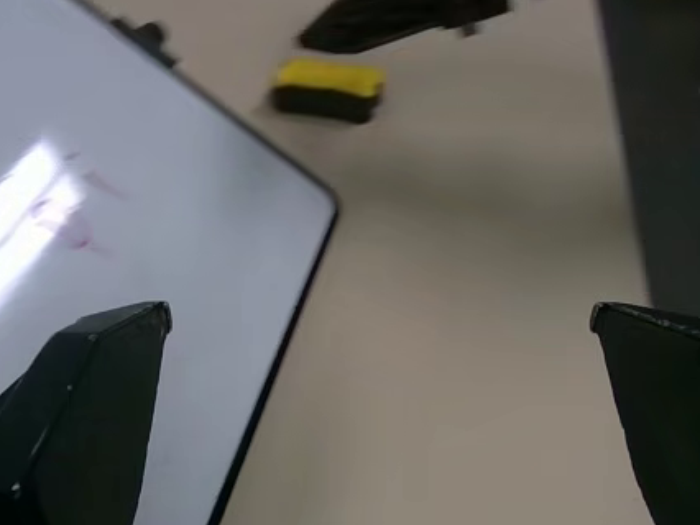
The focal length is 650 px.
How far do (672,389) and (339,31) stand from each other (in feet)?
0.83

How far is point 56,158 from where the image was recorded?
24.5cm

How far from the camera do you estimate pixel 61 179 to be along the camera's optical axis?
9.54 inches

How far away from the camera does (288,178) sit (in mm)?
330

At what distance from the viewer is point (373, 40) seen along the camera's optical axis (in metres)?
0.30

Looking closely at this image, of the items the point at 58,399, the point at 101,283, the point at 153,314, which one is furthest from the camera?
the point at 101,283

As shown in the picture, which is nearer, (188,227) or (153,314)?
(153,314)

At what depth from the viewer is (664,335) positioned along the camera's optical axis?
85mm

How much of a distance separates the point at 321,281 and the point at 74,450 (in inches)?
10.00

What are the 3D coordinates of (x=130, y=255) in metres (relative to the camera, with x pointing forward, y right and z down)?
(0.249, -0.085, -0.003)

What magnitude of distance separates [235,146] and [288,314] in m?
0.09

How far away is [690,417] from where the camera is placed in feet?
0.26

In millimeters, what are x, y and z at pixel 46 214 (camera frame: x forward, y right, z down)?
(233, -111, -18)

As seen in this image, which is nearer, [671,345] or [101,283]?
[671,345]

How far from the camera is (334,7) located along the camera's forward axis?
0.987 ft

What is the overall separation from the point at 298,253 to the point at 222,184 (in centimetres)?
4.9

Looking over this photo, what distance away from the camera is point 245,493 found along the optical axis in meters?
0.24

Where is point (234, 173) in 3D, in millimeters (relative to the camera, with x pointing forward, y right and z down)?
(305, -55, -42)

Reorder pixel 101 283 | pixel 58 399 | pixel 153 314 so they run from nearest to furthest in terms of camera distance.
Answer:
pixel 58 399 → pixel 153 314 → pixel 101 283

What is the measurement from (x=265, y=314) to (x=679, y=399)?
21.8 cm

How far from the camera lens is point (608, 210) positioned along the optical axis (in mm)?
353

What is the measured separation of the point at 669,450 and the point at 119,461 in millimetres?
69
